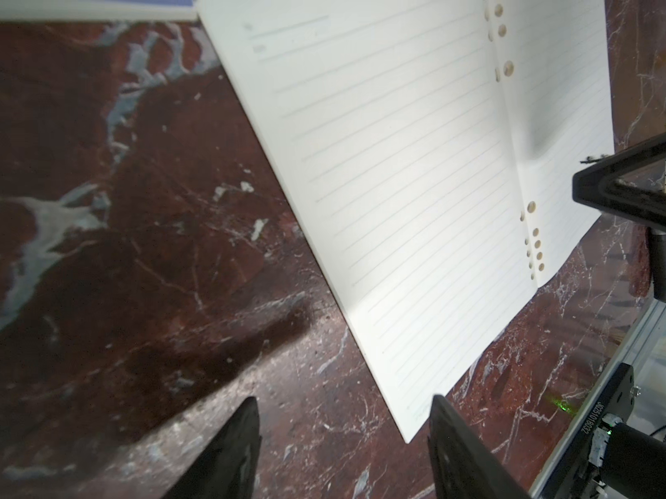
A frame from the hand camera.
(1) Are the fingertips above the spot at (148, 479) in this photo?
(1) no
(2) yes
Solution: (2)
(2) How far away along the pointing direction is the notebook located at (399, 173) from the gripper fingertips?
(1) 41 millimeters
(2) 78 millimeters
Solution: (2)
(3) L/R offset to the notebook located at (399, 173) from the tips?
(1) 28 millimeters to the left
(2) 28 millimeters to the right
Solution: (2)
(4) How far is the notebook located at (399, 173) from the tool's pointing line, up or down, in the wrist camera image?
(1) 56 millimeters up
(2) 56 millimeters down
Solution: (1)
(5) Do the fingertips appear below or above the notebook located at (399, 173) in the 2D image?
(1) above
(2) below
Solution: (2)
